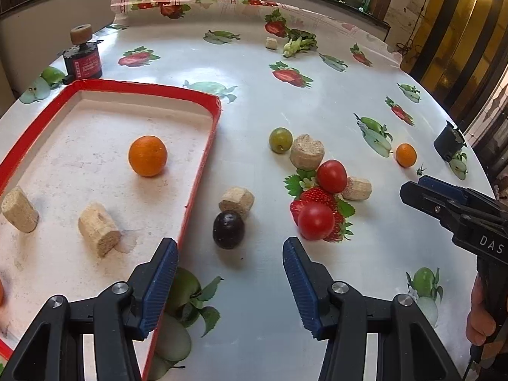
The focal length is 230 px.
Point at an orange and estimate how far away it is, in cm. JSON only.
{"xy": [147, 155], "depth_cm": 18.4}
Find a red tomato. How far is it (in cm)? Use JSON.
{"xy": [315, 218], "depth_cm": 17.7}
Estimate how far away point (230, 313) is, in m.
0.15
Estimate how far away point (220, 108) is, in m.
0.23
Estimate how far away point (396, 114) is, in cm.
37.5
